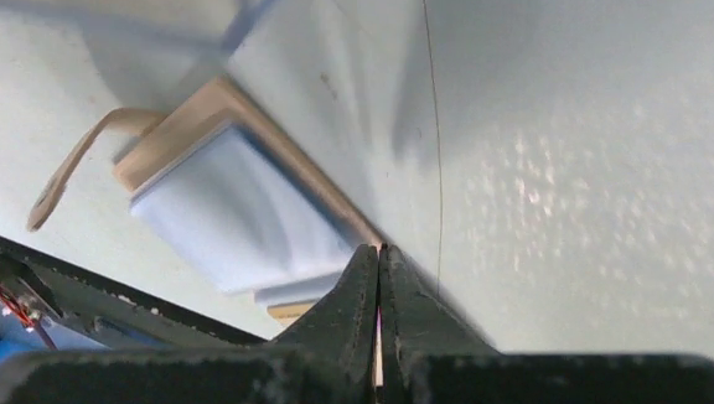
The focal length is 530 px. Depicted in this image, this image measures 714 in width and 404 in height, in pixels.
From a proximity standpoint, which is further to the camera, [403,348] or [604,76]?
[604,76]

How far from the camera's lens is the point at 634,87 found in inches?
4.06

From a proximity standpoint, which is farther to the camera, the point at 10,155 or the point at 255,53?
the point at 10,155

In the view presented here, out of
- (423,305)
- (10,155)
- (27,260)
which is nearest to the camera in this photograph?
(423,305)

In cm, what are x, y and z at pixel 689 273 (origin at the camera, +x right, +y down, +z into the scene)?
(8.4, 1.8, 13.0)

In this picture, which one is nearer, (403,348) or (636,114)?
(403,348)

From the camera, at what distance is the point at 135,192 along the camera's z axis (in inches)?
8.72

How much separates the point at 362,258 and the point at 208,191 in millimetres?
82

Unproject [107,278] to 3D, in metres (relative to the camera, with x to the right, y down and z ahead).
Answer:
(-0.164, 0.050, 0.358)

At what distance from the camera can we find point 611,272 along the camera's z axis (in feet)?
0.466

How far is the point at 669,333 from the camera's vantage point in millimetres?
149

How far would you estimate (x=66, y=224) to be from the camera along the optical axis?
0.312 m

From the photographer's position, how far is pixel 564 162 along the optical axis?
12.4 centimetres

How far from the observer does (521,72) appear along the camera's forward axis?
0.112m

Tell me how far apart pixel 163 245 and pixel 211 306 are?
0.165 ft

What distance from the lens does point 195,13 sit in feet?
0.470

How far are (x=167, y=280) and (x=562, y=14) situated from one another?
0.263m

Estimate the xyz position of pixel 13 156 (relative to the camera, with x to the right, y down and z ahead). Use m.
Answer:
(-0.171, -0.023, 0.271)

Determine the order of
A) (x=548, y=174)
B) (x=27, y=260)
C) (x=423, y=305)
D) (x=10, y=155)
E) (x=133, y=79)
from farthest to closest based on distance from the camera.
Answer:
(x=27, y=260)
(x=10, y=155)
(x=133, y=79)
(x=548, y=174)
(x=423, y=305)

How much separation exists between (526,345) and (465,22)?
123mm

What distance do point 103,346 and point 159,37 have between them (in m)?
0.406

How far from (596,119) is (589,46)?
0.058 feet

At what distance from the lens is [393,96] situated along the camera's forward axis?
13.3cm
